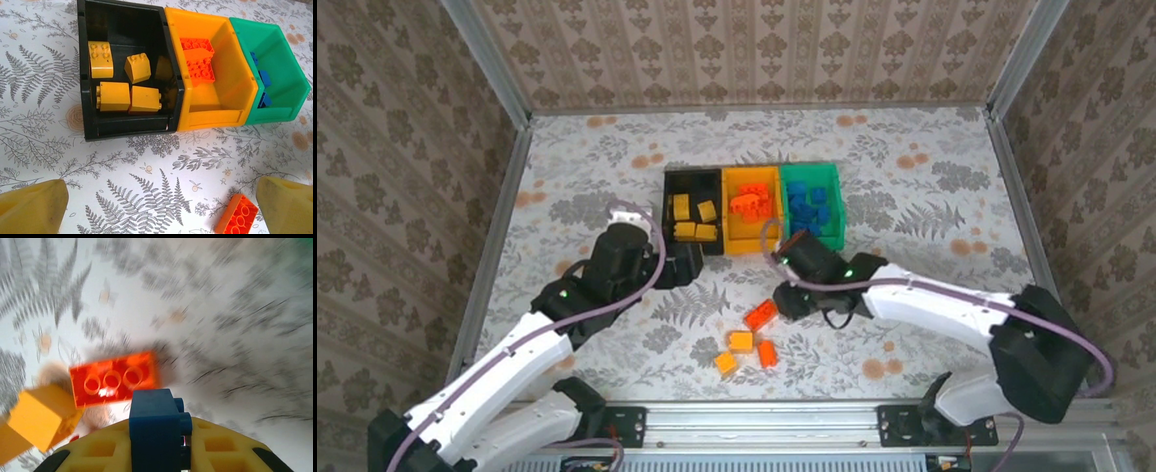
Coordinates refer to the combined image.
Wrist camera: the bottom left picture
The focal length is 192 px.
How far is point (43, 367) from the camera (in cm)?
17.2
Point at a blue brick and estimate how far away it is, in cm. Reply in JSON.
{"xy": [157, 425], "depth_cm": 7.1}
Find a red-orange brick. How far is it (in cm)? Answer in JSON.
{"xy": [115, 379], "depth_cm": 13.6}
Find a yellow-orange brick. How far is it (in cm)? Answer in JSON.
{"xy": [41, 418], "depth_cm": 13.8}
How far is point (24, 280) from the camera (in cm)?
17.4
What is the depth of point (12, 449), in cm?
16.5
